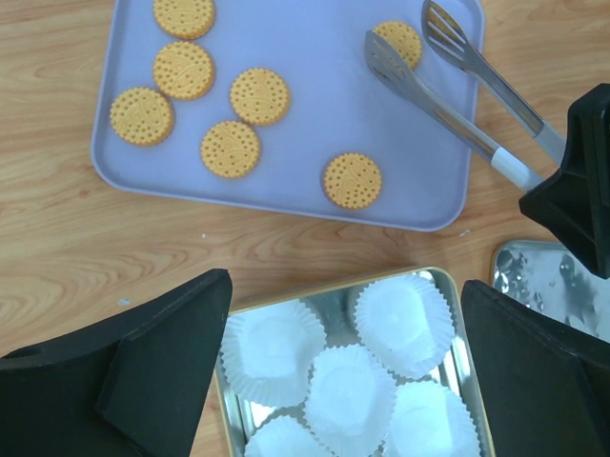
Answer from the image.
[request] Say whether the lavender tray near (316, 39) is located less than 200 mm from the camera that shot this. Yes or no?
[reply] No
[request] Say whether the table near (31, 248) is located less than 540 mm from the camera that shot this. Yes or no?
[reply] Yes
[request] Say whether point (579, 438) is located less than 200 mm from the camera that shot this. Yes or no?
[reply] Yes
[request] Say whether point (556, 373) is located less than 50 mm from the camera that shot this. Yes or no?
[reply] No
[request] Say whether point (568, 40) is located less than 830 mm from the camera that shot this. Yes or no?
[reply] Yes
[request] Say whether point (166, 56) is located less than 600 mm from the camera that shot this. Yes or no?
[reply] Yes
